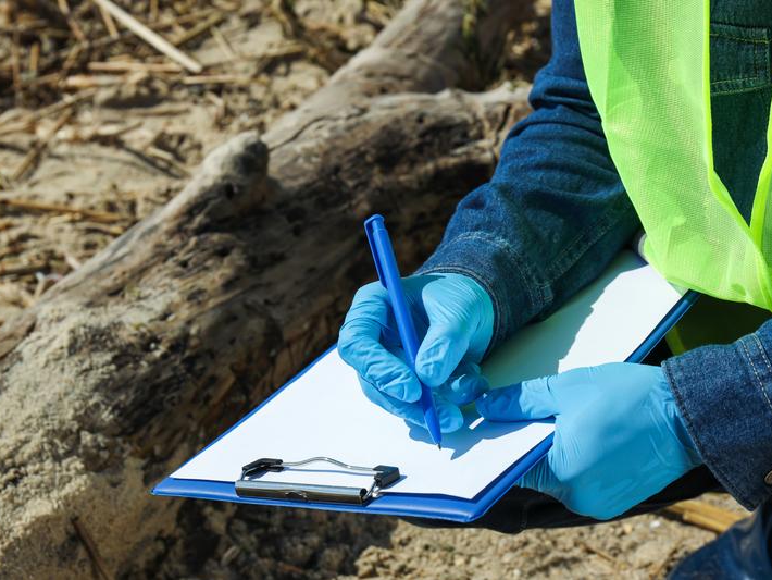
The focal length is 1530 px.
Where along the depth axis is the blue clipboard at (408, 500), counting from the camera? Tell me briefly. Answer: 0.850 meters from the camera.
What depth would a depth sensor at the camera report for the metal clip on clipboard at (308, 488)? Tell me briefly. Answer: Maybe 0.871 meters.
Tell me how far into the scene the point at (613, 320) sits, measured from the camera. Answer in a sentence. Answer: I'd estimate 1.000 meters.
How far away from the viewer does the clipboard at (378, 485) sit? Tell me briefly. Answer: 0.869 meters from the camera.
